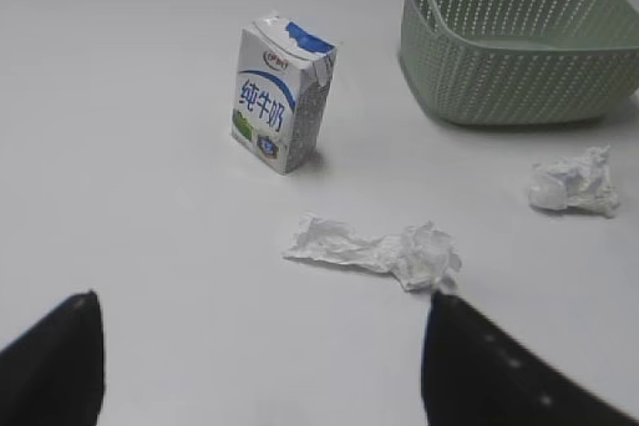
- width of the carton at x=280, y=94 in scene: 62 mm.
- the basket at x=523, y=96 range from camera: 483 mm.
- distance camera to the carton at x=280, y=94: 392 mm.
